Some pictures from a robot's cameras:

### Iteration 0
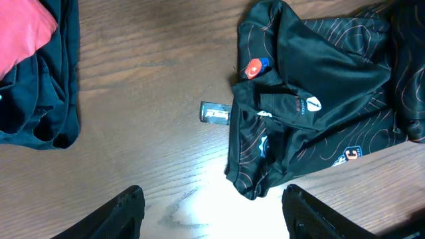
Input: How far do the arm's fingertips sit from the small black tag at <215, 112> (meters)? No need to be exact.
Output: About 0.23m
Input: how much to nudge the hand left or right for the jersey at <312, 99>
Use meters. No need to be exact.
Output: Right 0.14m

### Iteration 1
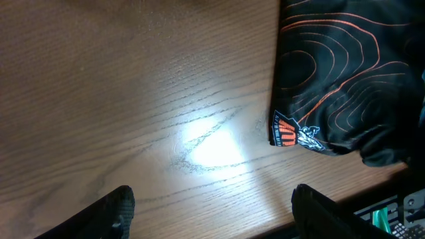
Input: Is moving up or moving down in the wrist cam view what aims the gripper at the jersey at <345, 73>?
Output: Up
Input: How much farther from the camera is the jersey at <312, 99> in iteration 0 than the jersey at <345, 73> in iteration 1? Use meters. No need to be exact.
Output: 0.07m
